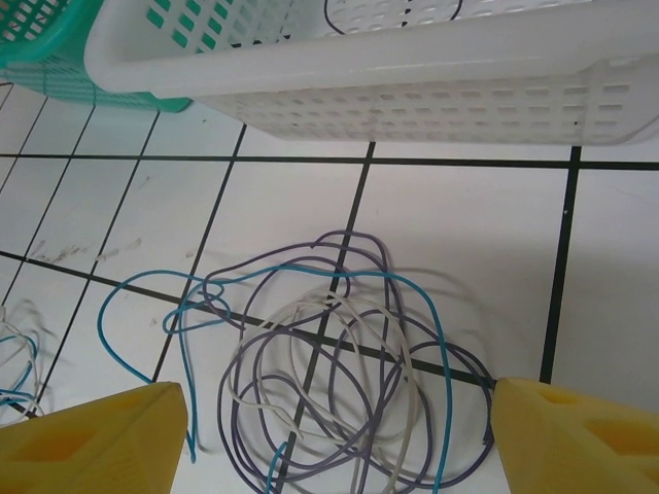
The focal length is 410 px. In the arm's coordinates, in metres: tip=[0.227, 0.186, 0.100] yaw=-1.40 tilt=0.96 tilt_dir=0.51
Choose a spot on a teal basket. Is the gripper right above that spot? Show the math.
Teal basket: at (44, 33)
Spot straight below the gripper: (431, 413)
Gap right in the image ≈ -0.156 m
Gap up in the image ≈ 0.186 m
Image right, in the arm's axes = (cos(yaw), sin(yaw)) = (cos(-1.40), sin(-1.40)) = (0.170, -0.985)
Image up, in the arm's axes = (-sin(yaw), cos(yaw)) = (0.985, 0.170)
Move = gap right × image right + gap up × image up = -0.156 × (0.170, -0.985) + 0.186 × (0.985, 0.170) = (0.157, 0.185) m
Goal = tip + move = (0.227, 0.186) + (0.157, 0.185) = (0.384, 0.371) m
Length of the move = √(0.157² + 0.185²) = 0.243 m
Lined up (within 0.02 m)? 0.243 ≥ 0.02, so no
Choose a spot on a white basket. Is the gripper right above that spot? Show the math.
White basket: at (561, 72)
Spot straight below the gripper: (431, 413)
Gap right in the image ≈ 0.060 m
Gap up in the image ≈ 0.067 m
Image right, in the arm's axes = (cos(yaw), sin(yaw)) = (cos(-1.40), sin(-1.40)) = (0.170, -0.985)
Image up, in the arm's axes = (-sin(yaw), cos(yaw)) = (0.985, 0.170)
Move = gap right × image right + gap up × image up = 0.060 × (0.170, -0.985) + 0.067 × (0.985, 0.170) = (0.076, -0.048) m
Goal = tip + move = (0.227, 0.186) + (0.076, -0.048) = (0.303, 0.138) m
Length of the move = √(0.076² + (-0.048)²) = 0.090 m
Lined up (within 0.02 m)? 0.090 ≥ 0.02, so no
